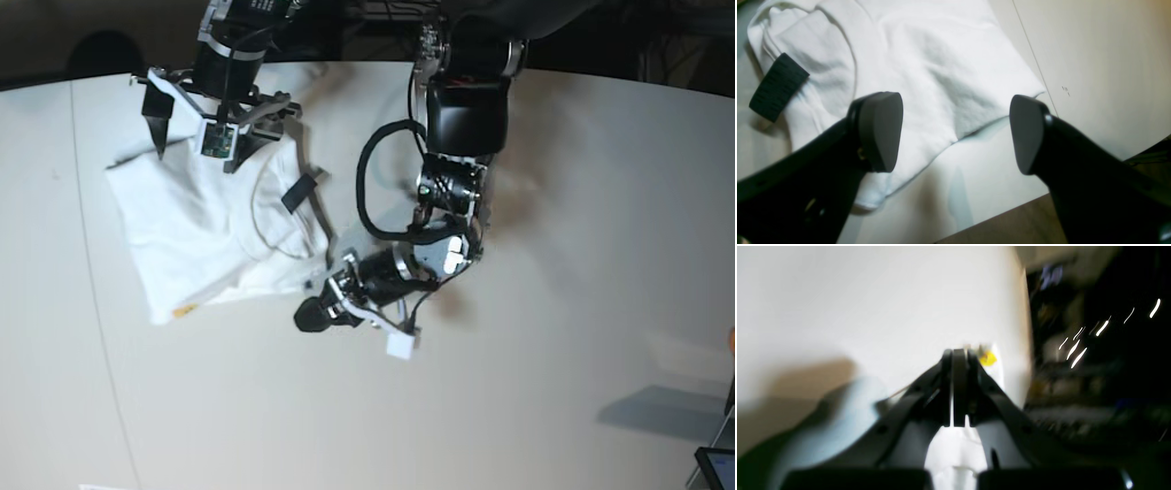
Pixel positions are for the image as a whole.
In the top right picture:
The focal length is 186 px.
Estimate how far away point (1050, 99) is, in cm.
24.9
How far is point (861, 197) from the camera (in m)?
0.150
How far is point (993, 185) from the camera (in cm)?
19.9
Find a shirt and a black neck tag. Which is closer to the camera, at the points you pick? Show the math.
Shirt: pixel (926, 67), depth ≈ 18.6 cm
Black neck tag: pixel (777, 86), depth ≈ 13.2 cm
Compare the depths: 13.2 < 18.6
Closer: black neck tag
